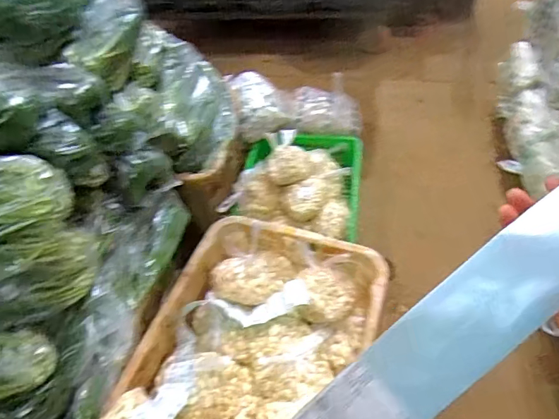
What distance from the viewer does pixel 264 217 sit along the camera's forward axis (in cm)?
144.0

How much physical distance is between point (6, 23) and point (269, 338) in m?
0.899

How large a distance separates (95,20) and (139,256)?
22.41 inches

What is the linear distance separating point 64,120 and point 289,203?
0.706 metres

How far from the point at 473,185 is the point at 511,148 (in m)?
0.239

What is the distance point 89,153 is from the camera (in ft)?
3.043

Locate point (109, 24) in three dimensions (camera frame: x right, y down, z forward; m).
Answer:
(-0.410, -0.446, 1.061)

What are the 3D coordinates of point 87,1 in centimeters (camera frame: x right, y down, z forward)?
(-45.4, -49.2, 103.9)

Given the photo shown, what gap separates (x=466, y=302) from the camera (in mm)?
354

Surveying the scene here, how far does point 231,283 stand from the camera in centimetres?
111.9

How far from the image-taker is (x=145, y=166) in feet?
3.380

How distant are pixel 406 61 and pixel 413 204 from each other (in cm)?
89.3

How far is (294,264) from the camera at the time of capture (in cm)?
125.1

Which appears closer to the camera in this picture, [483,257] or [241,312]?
[483,257]

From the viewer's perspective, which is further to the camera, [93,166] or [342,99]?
[342,99]

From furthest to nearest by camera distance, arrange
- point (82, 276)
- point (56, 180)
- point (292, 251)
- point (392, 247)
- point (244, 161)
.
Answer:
point (244, 161)
point (392, 247)
point (292, 251)
point (82, 276)
point (56, 180)

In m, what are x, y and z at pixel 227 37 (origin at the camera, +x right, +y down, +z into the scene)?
(-0.271, -0.903, 2.305)

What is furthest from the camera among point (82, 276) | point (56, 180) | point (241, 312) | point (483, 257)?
point (241, 312)

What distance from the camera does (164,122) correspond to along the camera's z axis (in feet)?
3.833

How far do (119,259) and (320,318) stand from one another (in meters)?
0.498

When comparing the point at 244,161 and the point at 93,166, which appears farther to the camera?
the point at 244,161

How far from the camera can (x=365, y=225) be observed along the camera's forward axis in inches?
70.38

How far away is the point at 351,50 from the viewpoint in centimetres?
224.4
